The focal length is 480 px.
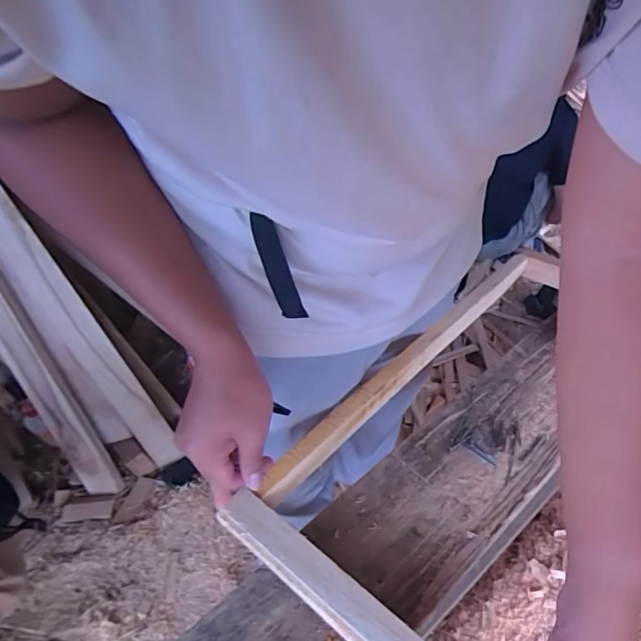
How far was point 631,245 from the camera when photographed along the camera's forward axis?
267 millimetres

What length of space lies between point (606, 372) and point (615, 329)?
28 millimetres

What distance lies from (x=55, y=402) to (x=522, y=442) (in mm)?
1075

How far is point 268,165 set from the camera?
0.300 metres

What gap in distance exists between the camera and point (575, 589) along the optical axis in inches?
11.67

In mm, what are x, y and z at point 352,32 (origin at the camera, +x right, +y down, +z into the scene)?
(17, -126, 233)

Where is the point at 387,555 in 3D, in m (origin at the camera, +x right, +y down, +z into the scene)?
(0.071, 0.245, 0.461)

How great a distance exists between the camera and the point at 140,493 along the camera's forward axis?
122.6 centimetres

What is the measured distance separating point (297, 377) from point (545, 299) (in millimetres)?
1381

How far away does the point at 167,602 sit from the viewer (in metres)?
1.028

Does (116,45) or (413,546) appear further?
(413,546)

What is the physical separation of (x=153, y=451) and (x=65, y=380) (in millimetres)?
259

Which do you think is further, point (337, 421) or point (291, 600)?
point (337, 421)

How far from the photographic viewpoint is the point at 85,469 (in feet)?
3.960

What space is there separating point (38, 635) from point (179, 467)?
16.92 inches

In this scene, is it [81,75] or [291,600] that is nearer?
[81,75]

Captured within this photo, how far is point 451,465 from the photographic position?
1.749 feet

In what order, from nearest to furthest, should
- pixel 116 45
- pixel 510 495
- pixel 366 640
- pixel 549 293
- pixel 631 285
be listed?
pixel 116 45
pixel 631 285
pixel 366 640
pixel 510 495
pixel 549 293

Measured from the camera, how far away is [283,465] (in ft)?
1.689

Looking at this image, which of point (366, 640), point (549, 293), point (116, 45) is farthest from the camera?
point (549, 293)

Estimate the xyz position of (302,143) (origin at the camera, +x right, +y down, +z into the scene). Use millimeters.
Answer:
(-7, -93, 279)

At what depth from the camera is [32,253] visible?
1148 millimetres

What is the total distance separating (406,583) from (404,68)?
0.433 metres
